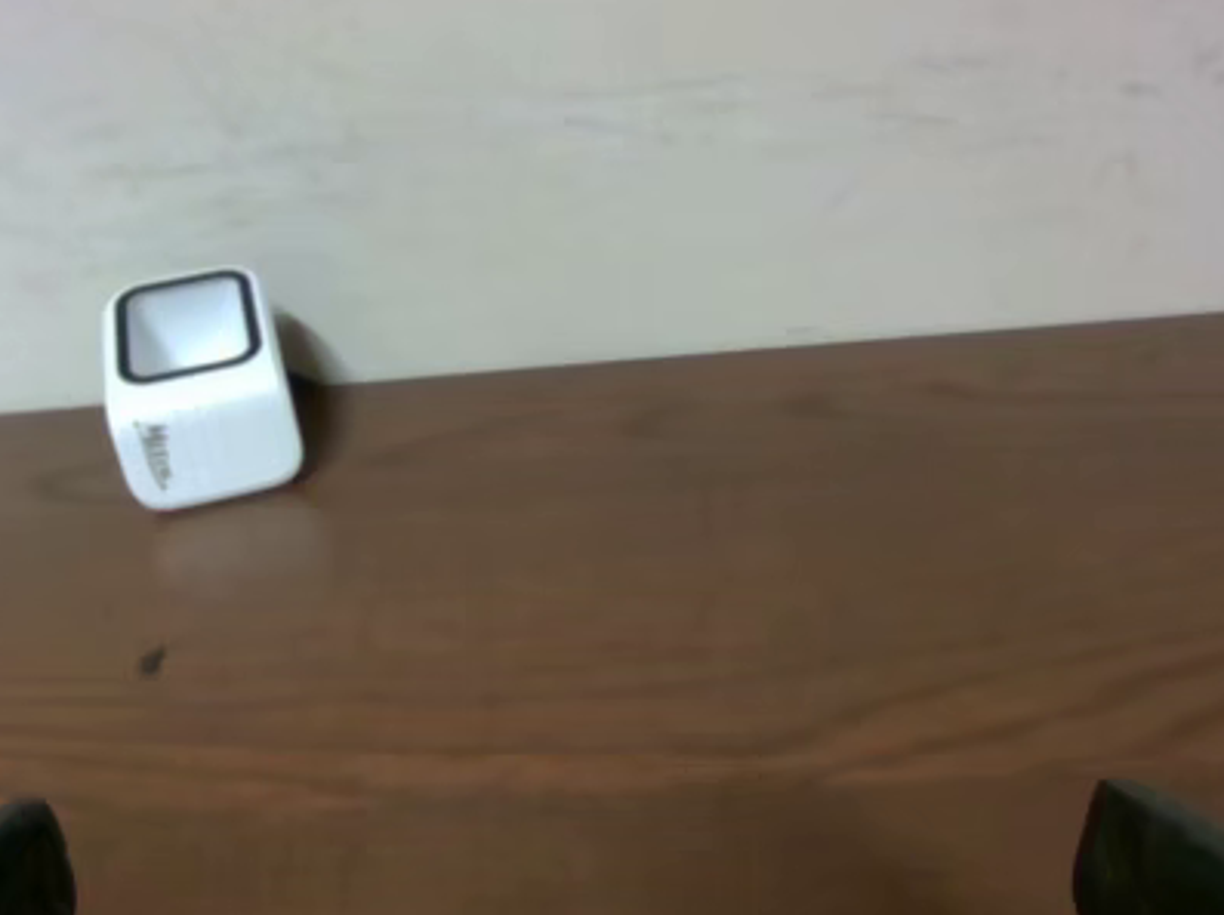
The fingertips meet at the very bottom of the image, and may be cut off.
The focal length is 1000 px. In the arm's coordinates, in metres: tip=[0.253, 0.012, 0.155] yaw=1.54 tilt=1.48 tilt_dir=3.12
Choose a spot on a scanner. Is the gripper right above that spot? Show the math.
Scanner: at (205, 383)
Spot straight below the gripper: below the image
Offset right in the image ≈ -0.184 m
Offset up in the image ≈ 0.385 m
Image right, in the arm's axes = (cos(yaw), sin(yaw)) = (cos(1.54), sin(1.54)) = (0.031, 1.000)
Image up, in the arm's axes = (-sin(yaw), cos(yaw)) = (-1.000, 0.031)
Move = offset right * image right + offset up * image up = -0.184 * (0.031, 1.000) + 0.385 * (-1.000, 0.031) = (-0.391, -0.172) m
Goal = tip + move = (0.253, 0.012) + (-0.391, -0.172) = (-0.138, -0.160) m
Distance to move = sqrt((-0.391)^2 + (-0.172)^2) = 0.427 m
Lined up (within 0.02 m)? 0.427 >= 0.02, so no
